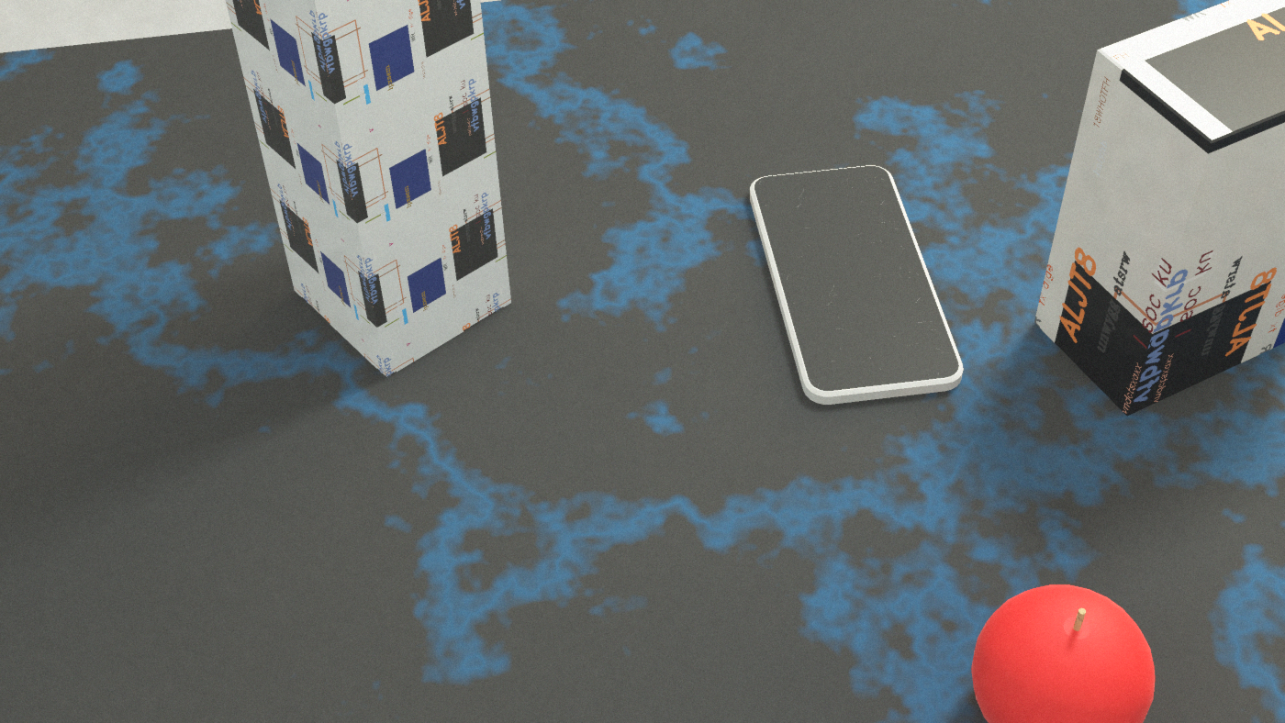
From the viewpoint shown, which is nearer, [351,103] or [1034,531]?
[351,103]

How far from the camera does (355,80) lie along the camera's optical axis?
2.006ft

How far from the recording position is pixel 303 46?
23.86 inches

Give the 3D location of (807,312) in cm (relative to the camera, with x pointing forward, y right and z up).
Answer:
(73.6, 7.4, 2.2)

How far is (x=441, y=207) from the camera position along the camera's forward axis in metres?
0.68

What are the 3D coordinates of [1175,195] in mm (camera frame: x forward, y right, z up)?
(620, 201, 63)

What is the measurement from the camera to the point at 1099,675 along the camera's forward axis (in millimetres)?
553

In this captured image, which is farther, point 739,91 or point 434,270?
point 739,91

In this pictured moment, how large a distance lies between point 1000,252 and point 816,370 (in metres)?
0.12

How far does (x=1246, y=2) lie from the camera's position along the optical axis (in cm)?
64.8

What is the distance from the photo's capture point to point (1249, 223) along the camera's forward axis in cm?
64.3

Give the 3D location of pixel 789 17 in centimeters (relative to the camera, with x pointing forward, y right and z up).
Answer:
(90.1, 8.1, 18.9)

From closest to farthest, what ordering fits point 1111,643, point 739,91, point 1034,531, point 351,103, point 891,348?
point 1111,643, point 351,103, point 1034,531, point 891,348, point 739,91

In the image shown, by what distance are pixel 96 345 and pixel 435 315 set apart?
156 mm

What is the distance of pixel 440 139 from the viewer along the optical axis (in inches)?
25.98

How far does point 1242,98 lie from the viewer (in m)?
0.61

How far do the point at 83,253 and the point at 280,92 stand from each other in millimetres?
189

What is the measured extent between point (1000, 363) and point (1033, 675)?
0.654ft

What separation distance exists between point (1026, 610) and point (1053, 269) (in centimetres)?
19.3

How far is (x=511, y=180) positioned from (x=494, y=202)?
11.0 cm

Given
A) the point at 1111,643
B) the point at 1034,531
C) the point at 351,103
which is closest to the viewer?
the point at 1111,643

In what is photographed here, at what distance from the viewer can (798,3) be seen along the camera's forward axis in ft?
2.99
